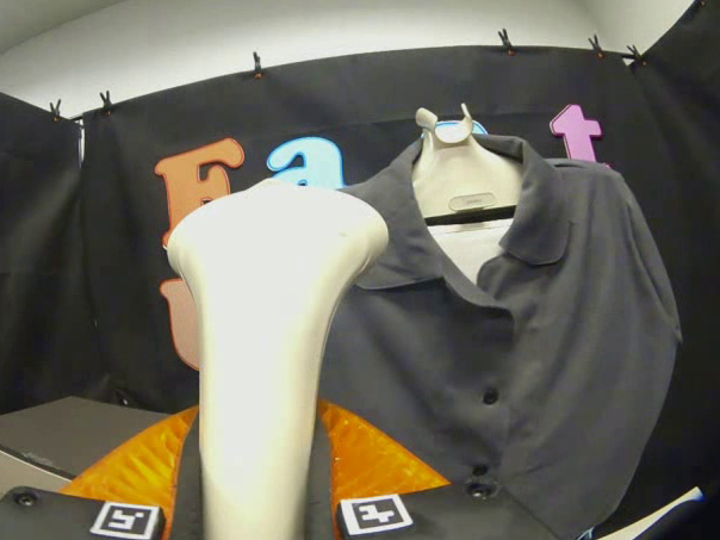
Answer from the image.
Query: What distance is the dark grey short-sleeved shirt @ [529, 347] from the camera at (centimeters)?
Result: Roughly 37 centimeters.
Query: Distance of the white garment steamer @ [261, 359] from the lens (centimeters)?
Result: Roughly 11 centimeters.
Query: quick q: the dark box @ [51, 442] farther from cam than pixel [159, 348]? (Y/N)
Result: N.
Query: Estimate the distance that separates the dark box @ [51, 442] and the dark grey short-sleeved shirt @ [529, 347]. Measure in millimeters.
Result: Roughly 714 millimeters.
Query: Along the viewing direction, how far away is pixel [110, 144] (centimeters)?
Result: Roughly 109 centimeters.
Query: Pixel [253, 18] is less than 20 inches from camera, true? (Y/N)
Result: N.
